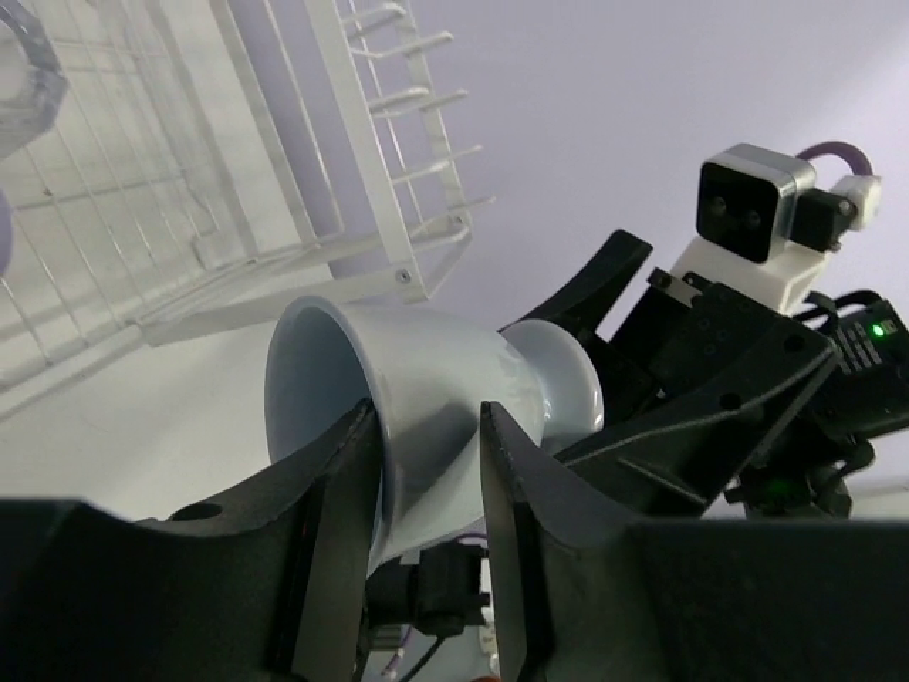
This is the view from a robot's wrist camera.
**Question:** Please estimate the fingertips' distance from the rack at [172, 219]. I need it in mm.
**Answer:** Roughly 411 mm

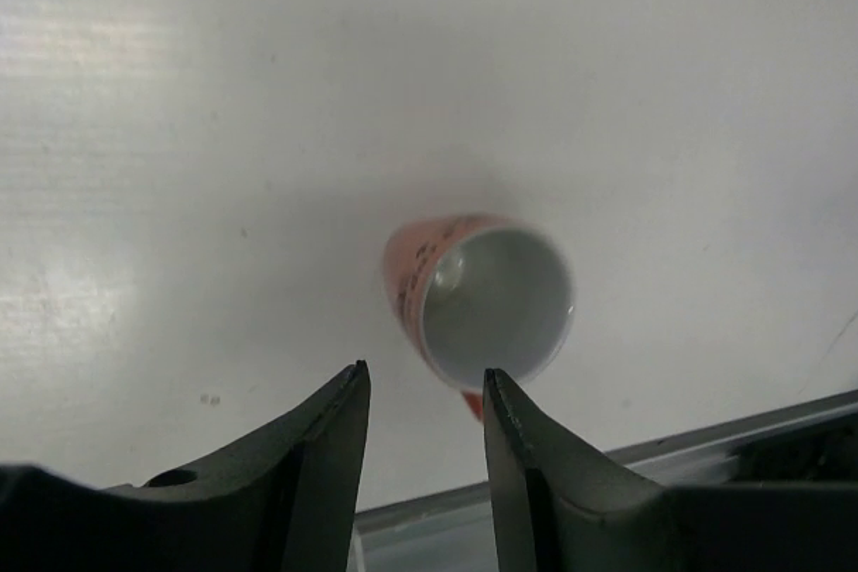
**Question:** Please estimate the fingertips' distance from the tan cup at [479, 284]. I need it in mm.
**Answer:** Roughly 139 mm

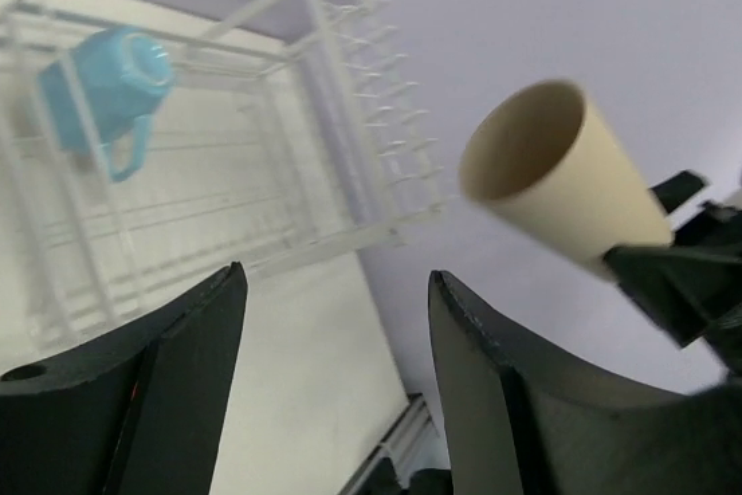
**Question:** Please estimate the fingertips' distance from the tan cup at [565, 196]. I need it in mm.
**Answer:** Roughly 179 mm

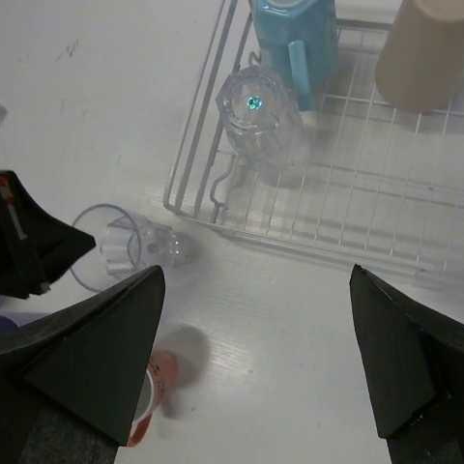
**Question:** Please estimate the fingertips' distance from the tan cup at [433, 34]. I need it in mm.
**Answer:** Roughly 260 mm

